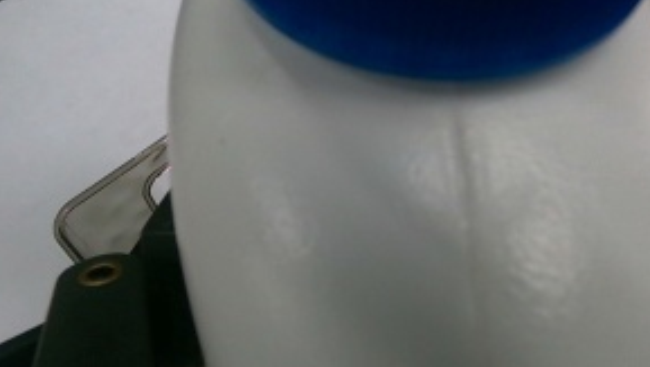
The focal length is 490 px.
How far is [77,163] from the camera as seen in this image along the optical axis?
0.929 ft

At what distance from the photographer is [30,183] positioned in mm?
275

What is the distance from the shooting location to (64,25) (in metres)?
0.35

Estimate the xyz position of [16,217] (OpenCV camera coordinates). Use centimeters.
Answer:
(-16.6, 1.8, 26.4)

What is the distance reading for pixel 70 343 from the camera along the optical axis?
0.203ft

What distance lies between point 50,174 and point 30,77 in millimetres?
85

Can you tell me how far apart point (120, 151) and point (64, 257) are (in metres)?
0.07

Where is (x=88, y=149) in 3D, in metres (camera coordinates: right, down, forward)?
(-0.140, -0.020, 0.288)

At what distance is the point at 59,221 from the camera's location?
7.02 inches

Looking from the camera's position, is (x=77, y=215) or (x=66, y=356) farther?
(x=77, y=215)

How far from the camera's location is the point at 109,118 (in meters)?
0.30

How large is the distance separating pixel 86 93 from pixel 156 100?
47 millimetres

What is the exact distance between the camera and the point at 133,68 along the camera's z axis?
1.064 feet

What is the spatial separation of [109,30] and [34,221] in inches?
6.08

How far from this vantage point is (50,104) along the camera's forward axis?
306 millimetres

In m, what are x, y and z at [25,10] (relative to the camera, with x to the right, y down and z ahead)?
(-0.223, -0.130, 0.355)

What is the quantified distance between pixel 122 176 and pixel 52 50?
19.9cm

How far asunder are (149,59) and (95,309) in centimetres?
29.6

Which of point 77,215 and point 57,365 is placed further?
point 77,215

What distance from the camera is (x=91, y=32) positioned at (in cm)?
34.4
